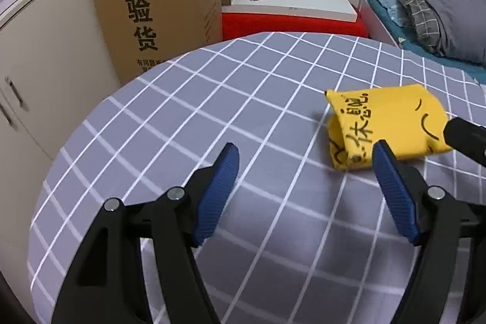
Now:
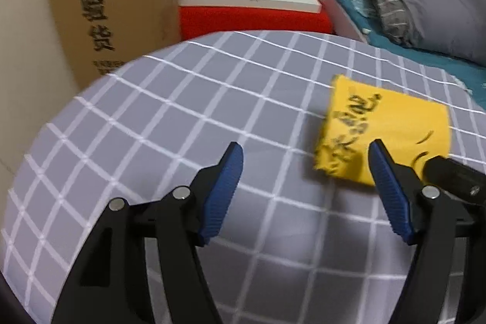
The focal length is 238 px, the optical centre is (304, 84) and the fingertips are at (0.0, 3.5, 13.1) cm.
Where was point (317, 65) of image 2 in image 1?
[345, 62]
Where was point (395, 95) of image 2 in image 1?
[409, 88]
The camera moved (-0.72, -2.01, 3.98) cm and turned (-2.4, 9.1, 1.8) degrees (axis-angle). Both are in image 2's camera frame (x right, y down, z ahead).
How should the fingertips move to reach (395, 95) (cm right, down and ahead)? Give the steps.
Same point in image 1: (409, 88)
Lens distortion: too large to triangulate
Estimated depth ≈ 15.6 cm
Right of the camera ≈ 6.2 cm
Down from the camera ≈ 0.7 cm
From the fingertips = (right, down, depth) − fingertips = (6.2, 0.7, 15.6) − (0.0, 3.5, 13.1) = (6.2, -2.8, 2.5) cm
Between the fingers? no
